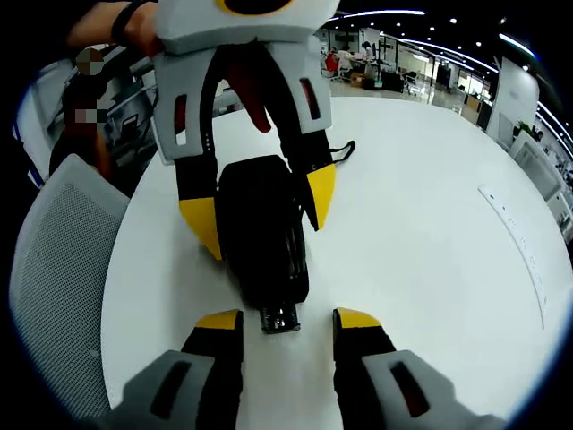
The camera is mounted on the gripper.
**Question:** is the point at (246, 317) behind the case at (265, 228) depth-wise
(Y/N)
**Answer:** Y

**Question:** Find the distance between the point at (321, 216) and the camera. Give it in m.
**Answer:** 0.129m

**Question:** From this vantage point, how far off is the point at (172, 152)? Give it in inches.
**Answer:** 3.1in

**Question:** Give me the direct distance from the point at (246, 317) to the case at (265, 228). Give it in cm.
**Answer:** 7.7cm

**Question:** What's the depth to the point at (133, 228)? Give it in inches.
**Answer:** 7.6in

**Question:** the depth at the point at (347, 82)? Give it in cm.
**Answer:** 346.6cm

